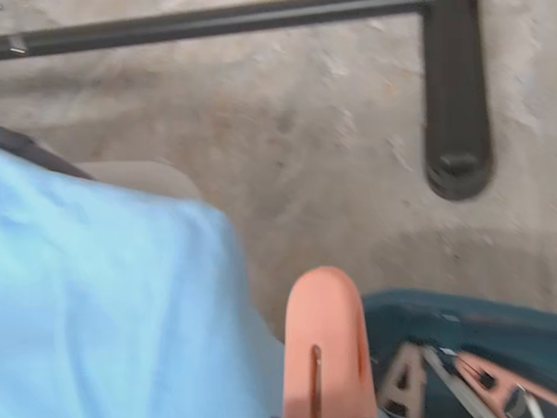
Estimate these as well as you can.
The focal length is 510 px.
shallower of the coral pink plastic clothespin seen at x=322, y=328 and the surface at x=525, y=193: coral pink plastic clothespin seen at x=322, y=328
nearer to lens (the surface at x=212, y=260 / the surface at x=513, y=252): surface at x=212, y=260
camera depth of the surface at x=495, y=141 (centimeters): 29.8
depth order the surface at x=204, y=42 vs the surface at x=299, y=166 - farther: surface at x=204, y=42
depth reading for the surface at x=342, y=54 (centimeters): 34.8
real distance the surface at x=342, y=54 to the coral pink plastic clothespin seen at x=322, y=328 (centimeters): 26.4
